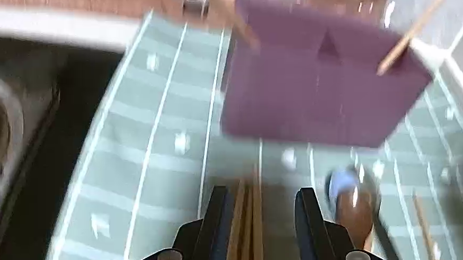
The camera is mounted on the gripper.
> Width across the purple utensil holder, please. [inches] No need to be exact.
5 inches
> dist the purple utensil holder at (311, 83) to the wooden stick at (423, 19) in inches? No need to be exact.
7 inches
